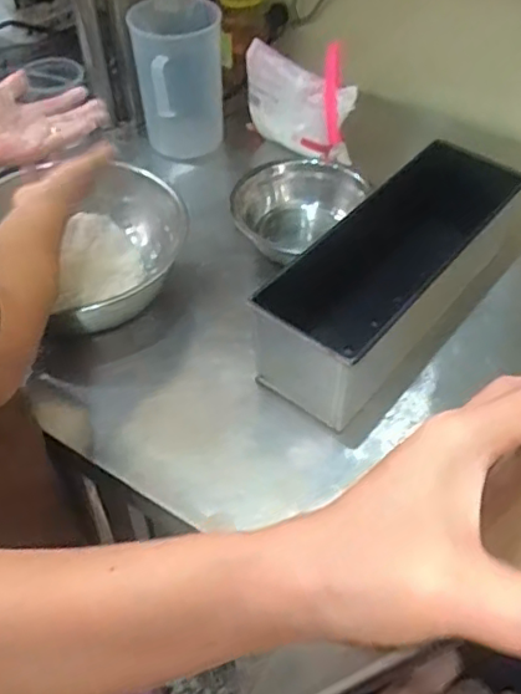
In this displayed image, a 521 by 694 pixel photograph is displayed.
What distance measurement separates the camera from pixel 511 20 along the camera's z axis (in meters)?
1.050

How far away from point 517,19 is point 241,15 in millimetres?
460

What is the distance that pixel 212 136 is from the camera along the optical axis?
108.4 centimetres

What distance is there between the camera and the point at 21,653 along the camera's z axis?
26.4 cm

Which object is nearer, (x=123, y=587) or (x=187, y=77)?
(x=123, y=587)

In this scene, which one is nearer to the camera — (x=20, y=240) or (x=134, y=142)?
(x=20, y=240)

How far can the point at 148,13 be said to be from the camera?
1074 millimetres

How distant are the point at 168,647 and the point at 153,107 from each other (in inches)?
34.78

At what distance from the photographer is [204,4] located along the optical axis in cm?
105.3

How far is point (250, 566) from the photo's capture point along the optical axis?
0.253 m

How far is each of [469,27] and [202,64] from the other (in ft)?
1.437

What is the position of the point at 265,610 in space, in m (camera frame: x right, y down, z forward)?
(0.002, 0.090, 0.243)

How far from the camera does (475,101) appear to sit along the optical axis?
3.803ft

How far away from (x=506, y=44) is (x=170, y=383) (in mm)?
771

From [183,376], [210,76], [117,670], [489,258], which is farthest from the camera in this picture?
[210,76]

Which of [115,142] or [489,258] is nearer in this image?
[489,258]

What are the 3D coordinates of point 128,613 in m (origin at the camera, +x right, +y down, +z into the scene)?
(-0.048, 0.096, 0.259)

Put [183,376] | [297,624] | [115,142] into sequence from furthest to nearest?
[115,142] > [183,376] > [297,624]

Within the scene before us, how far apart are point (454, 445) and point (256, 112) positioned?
931 millimetres

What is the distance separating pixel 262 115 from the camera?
1071mm

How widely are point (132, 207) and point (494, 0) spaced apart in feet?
2.095

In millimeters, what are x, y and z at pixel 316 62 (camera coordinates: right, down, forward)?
(97, -495, 1191)

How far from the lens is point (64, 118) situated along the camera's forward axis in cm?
78.2
